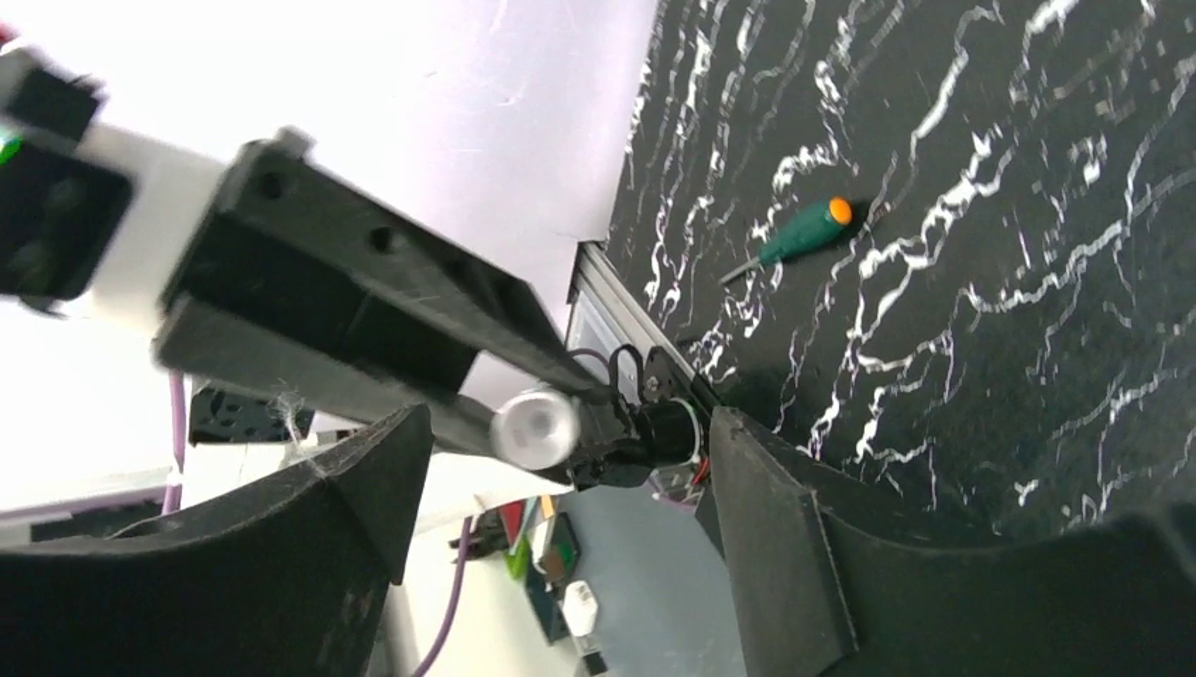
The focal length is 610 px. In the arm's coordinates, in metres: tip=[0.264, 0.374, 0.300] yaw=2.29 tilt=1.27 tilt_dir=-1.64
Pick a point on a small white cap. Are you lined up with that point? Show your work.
Small white cap: at (533, 426)
Where the gripper would land if it went straight down: (1163, 348)
Gap right in the image ≈ -0.012 m
Gap up in the image ≈ -0.004 m
Image right, in the arm's axes = (cos(yaw), sin(yaw)) = (cos(2.29), sin(2.29)) = (-0.659, 0.752)
Image up, in the arm's axes = (-sin(yaw), cos(yaw)) = (-0.752, -0.659)
Move = gap right · image right + gap up · image up = -0.012 · (-0.659, 0.752) + (-0.004) · (-0.752, -0.659) = (0.011, -0.006) m
Target = tip + move = (0.264, 0.374) + (0.011, -0.006) = (0.275, 0.368) m
Distance to move = √(0.011² + (-0.006)²) = 0.013 m
Lined up (within 0.02 m)? 0.013 < 0.02, so yes
